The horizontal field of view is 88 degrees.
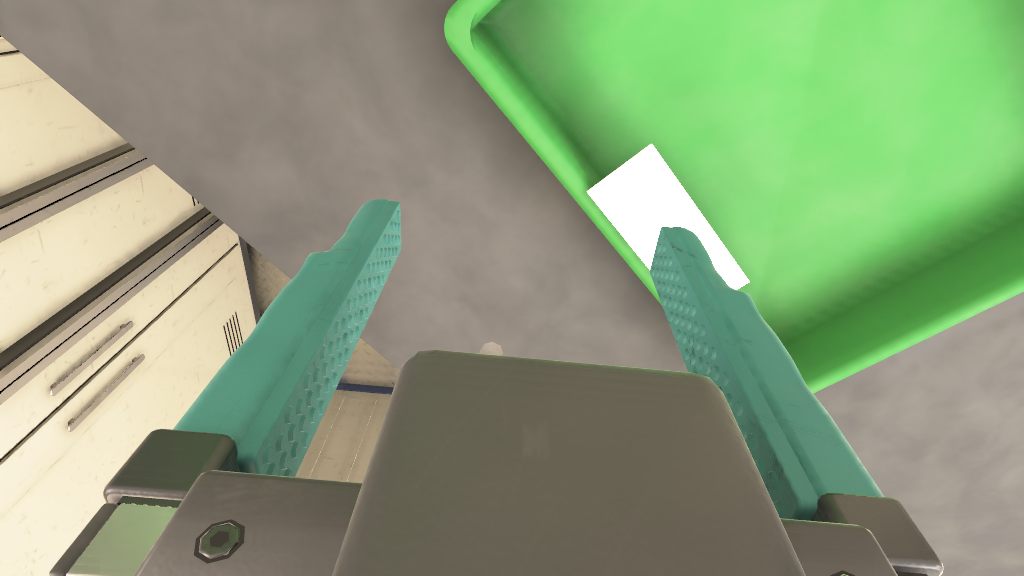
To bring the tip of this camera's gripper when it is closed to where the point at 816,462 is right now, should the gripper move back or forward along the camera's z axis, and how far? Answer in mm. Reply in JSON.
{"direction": "back", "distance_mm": 83}

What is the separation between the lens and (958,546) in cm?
44.8

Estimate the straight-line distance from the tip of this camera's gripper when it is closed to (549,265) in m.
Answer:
0.156

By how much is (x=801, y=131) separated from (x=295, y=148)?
0.268 m

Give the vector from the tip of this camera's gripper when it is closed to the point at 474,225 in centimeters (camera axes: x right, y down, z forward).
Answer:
(-2.7, -2.1, 14.3)

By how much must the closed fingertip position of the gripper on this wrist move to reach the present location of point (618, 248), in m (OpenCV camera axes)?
(0.048, -0.004, 0.094)

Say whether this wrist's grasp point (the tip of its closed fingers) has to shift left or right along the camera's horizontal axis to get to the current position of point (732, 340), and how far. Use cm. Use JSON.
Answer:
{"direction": "right", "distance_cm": 4.2}

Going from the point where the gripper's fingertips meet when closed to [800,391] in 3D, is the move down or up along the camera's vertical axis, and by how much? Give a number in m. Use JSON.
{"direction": "down", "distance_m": 0.036}

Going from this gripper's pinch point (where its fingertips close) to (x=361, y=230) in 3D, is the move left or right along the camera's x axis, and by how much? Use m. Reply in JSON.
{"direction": "left", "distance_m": 0.046}

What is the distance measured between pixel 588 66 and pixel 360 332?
19.1 cm

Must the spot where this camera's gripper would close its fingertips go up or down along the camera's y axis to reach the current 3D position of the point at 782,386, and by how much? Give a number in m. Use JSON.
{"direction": "down", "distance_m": 0.035}

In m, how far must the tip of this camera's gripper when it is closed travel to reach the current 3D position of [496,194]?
0.138

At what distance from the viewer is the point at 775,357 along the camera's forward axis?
0.109m

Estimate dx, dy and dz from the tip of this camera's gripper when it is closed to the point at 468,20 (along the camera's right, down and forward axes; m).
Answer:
(-0.023, -0.090, 0.042)

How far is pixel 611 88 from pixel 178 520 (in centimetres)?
25.5

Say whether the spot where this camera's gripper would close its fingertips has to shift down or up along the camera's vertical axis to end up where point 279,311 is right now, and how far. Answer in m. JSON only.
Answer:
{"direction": "down", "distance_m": 0.021}

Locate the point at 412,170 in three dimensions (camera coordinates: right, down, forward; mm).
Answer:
(-56, -66, 295)

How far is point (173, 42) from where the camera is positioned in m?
0.265

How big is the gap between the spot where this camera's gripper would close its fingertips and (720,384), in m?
0.078

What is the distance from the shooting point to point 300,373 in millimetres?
93
